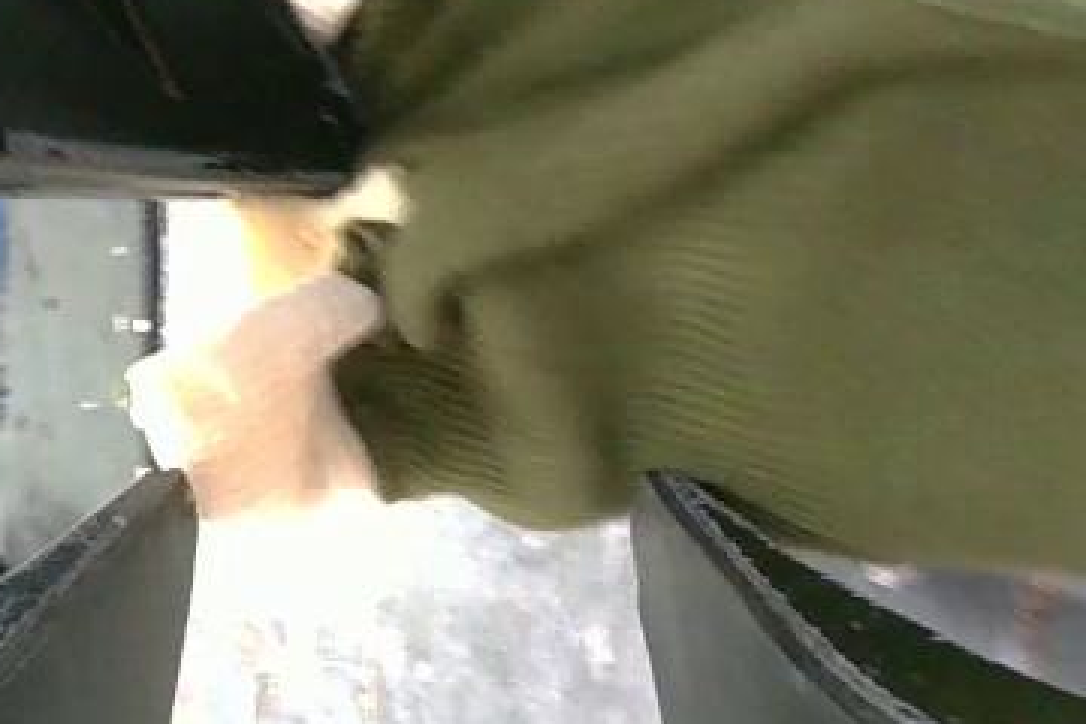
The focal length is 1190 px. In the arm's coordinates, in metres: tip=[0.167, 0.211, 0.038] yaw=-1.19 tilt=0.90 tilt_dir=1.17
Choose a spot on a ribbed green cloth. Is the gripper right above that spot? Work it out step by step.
Ribbed green cloth: at (900, 161)
Spot straight below the gripper: (478, 481)
Error right in the image: about 0.050 m
Error up in the image: about 0.047 m
Image right, in the arm's axes = (cos(yaw), sin(yaw)) = (cos(-1.19), sin(-1.19)) = (0.372, -0.928)
Image up, in the arm's axes = (-sin(yaw), cos(yaw)) = (0.928, 0.372)
Move = error right * image right + error up * image up = 0.050 * (0.372, -0.928) + 0.047 * (0.928, 0.372) = (0.062, -0.029) m
Goal = tip + move = (0.167, 0.211) + (0.062, -0.029) = (0.229, 0.182) m
Length of the move = sqrt(0.062^2 + (-0.029)^2) = 0.068 m
Lined up (within 0.02 m)? 0.068 >= 0.02, so no
